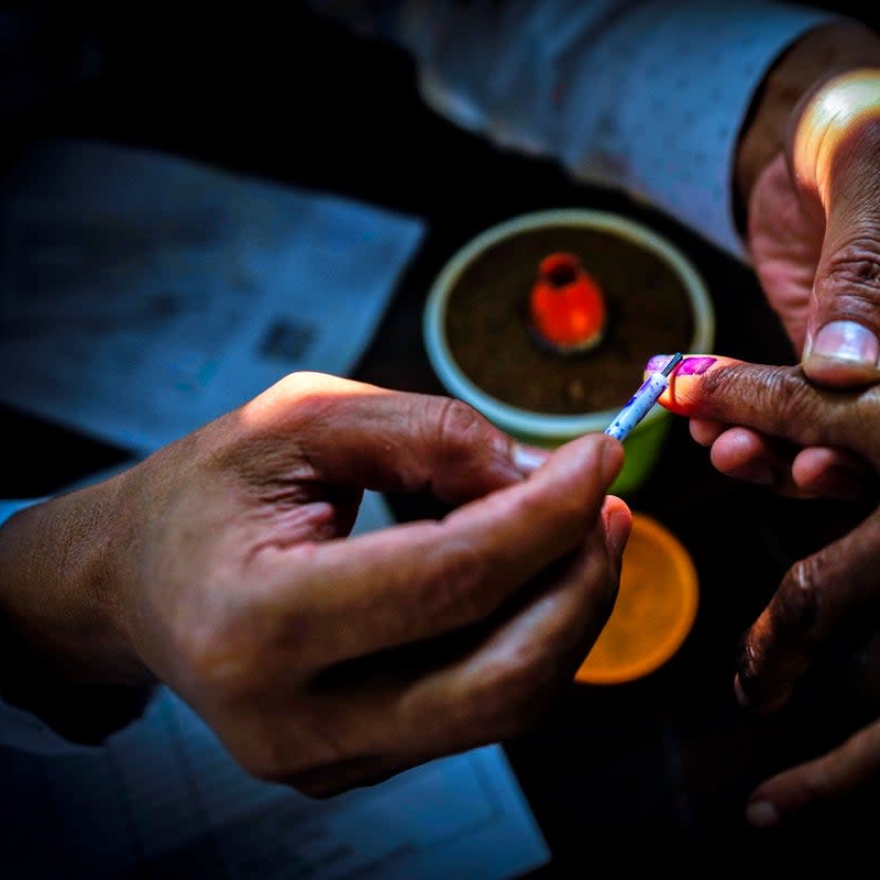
From the ink applicator stick located at column 641, row 400 to the bottle lid located at column 646, row 607 it is 8.9 centimeters.
From the point at column 816, row 524 to the point at column 33, row 380 it is 25.0 centimeters.
From the point at column 194, row 130 to the point at column 238, row 590 it is 26.7 centimeters.
The range from the camera to the bottle lid is 26.3 centimeters.
The point at column 194, row 130 lies at roughly 35.4 centimeters from the camera.
Depth-wise, of the ink applicator stick and the point at column 816, row 524, the nearer is the ink applicator stick.
